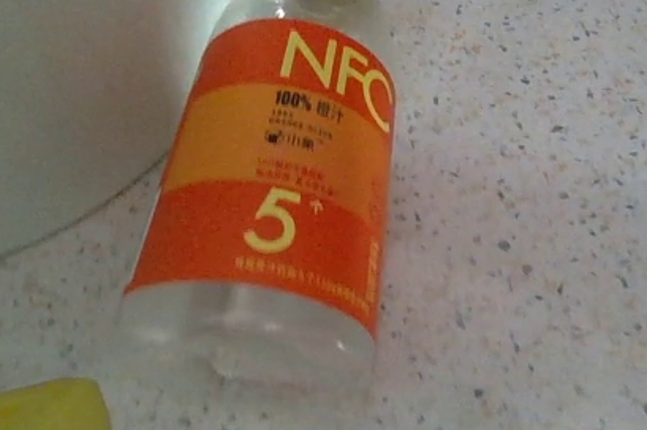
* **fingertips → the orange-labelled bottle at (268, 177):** 61 mm
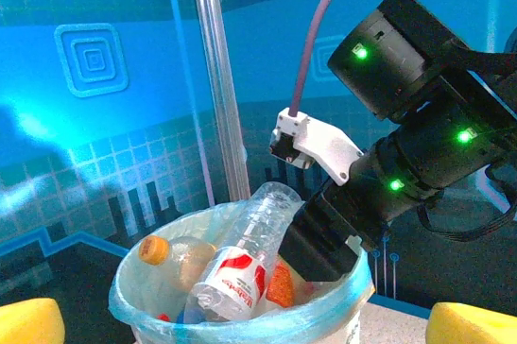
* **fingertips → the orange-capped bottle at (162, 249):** 323 mm
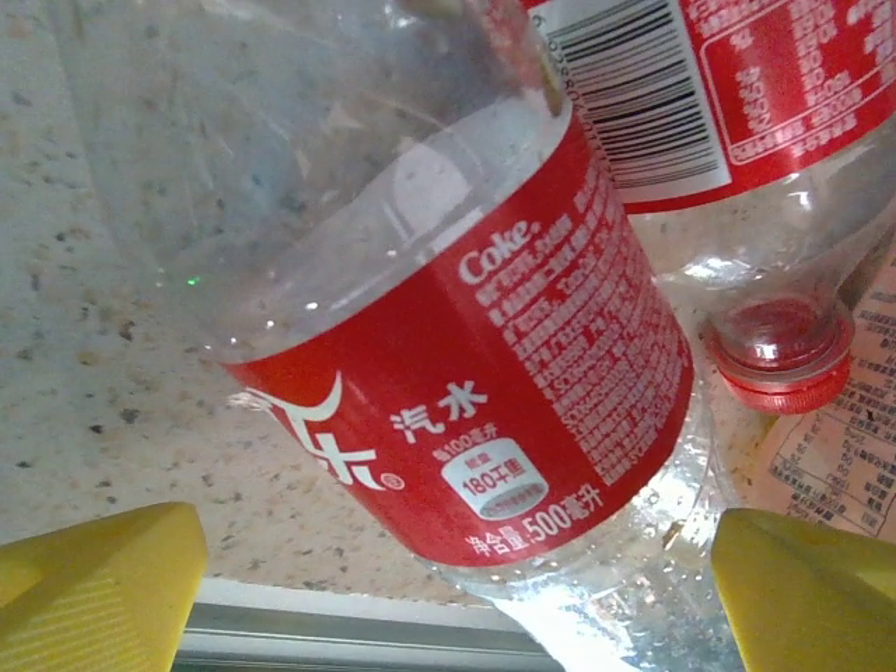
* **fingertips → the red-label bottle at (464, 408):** 34 mm
